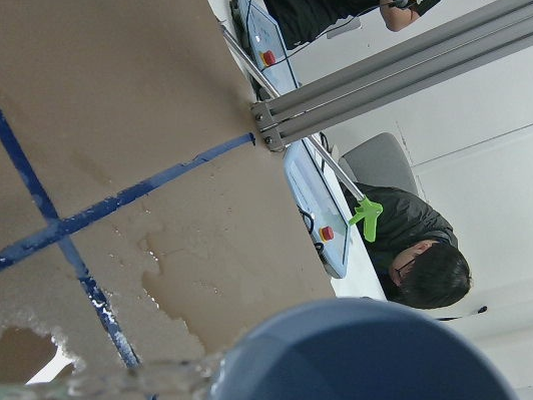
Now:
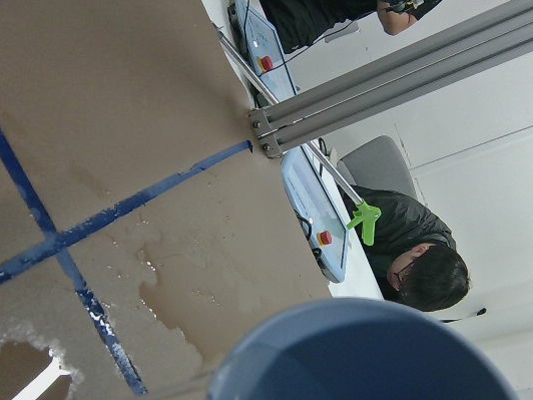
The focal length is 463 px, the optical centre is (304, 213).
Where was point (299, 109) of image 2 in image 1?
[301, 102]
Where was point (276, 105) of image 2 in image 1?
[277, 98]
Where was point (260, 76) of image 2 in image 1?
[263, 71]
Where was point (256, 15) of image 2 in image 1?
[259, 10]
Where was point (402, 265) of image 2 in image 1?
[403, 261]
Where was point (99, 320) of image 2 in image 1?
[102, 308]
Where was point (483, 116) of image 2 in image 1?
[485, 114]
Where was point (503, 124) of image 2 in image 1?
[505, 122]
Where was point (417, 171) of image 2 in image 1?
[418, 169]
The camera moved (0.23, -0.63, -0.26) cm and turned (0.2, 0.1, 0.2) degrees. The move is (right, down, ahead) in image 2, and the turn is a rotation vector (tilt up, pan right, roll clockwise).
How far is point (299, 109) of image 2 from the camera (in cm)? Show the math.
Match in image 1: (301, 102)
Lens distortion: small
With the camera's turn undone = (301, 102) rotated by (-0.2, -0.1, -0.2) degrees = (300, 104)
Disparity in y = 104 − 109 = -5 px, too small to triangulate
Estimated depth ≈ 60.1 cm
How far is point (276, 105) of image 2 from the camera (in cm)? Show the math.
Match in image 1: (277, 98)
Lens distortion: small
With the camera's turn undone = (277, 98) rotated by (-0.2, -0.1, -0.2) degrees = (276, 100)
Disparity in y = 100 − 105 = -5 px, too small to triangulate
Estimated depth ≈ 60.8 cm
